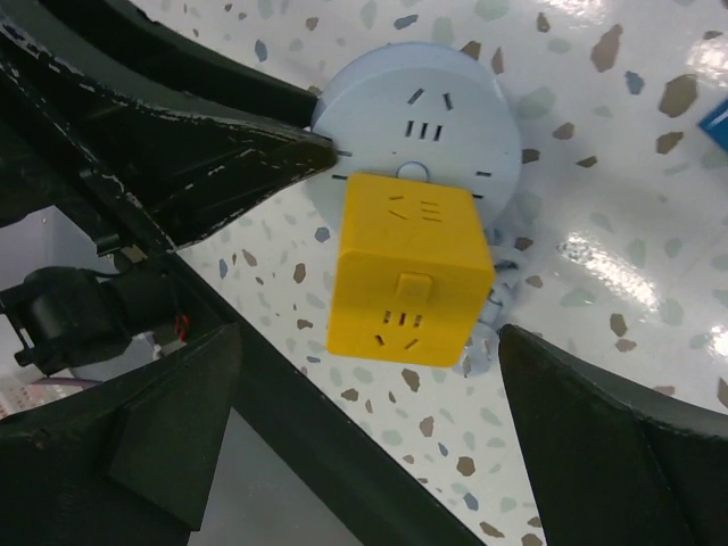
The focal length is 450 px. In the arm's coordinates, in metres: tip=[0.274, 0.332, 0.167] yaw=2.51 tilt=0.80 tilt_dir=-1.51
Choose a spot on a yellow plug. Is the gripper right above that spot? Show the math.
Yellow plug: pixel (415, 273)
Where the gripper would land: (408, 310)
Offset right in the picture ≈ 0.005 m
Offset up in the picture ≈ 0.016 m
Picture right, in the arm's axes = (cos(yaw), sin(yaw)) = (cos(2.51), sin(2.51)) = (-0.807, 0.590)
Picture up, in the arm's axes = (-sin(yaw), cos(yaw)) = (-0.590, -0.807)
Move = offset right · picture right + offset up · picture up = 0.005 · (-0.807, 0.590) + 0.016 · (-0.590, -0.807) = (-0.013, -0.010) m
Goal = tip + move = (0.274, 0.332) + (-0.013, -0.010) = (0.261, 0.322) m
Distance to move = √((-0.013)² + (-0.010)²) = 0.016 m
Lined up (within 0.02 m)? 0.016 < 0.02, so yes
